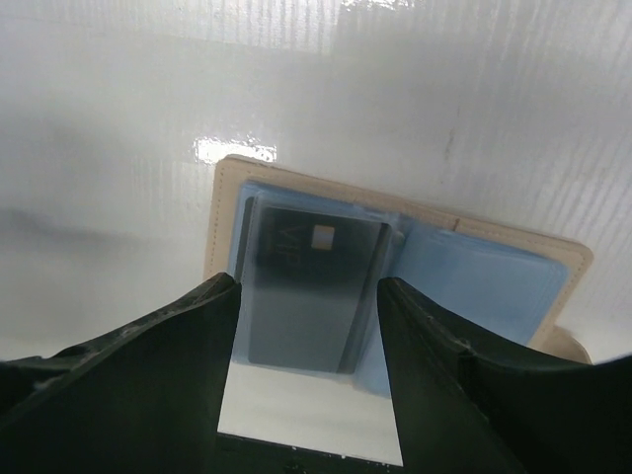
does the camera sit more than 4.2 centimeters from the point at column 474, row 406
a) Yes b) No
a
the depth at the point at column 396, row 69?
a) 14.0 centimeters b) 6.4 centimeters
a
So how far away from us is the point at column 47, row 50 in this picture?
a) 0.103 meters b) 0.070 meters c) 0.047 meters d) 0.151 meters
d
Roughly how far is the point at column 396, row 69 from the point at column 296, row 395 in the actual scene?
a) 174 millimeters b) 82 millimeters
a
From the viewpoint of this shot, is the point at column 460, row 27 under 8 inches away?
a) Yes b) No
a
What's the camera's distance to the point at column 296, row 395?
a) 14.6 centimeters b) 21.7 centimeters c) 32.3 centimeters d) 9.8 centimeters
b
